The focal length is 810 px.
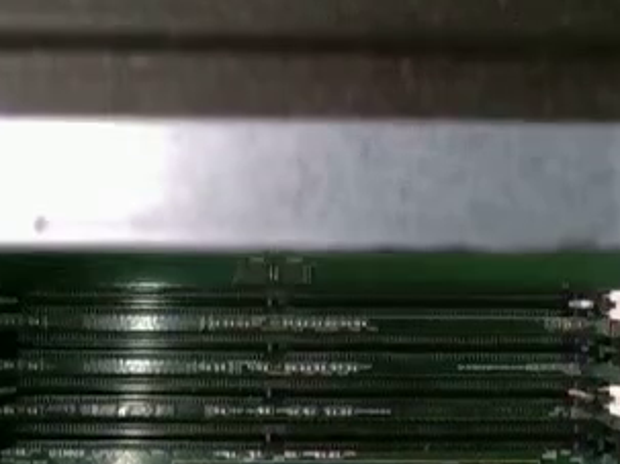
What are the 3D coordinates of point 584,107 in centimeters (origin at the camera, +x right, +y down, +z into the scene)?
(1.4, -0.6, 4.1)

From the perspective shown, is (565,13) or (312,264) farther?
(312,264)

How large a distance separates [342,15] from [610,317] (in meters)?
0.148

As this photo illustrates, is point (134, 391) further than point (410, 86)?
Yes

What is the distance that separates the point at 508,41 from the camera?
0.041 metres

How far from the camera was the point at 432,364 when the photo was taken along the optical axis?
0.608 ft

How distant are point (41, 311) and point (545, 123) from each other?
0.169 meters

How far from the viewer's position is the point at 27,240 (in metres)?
0.043

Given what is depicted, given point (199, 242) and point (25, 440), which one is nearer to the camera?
point (199, 242)

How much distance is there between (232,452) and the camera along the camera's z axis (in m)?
0.188

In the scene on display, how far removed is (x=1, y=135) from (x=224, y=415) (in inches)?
6.02

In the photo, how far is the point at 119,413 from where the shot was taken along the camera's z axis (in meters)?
0.190

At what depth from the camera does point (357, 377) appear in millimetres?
186

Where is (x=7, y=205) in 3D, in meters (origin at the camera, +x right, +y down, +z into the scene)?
(-0.015, -0.001, 0.043)

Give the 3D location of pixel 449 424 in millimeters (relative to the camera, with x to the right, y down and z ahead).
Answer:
(32, 44, 184)

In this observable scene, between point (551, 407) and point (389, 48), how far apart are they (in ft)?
0.517

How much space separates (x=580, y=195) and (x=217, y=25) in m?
0.020

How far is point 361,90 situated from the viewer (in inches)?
1.65

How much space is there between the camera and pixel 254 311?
189mm

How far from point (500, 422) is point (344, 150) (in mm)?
155

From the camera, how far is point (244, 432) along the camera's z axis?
0.187 m
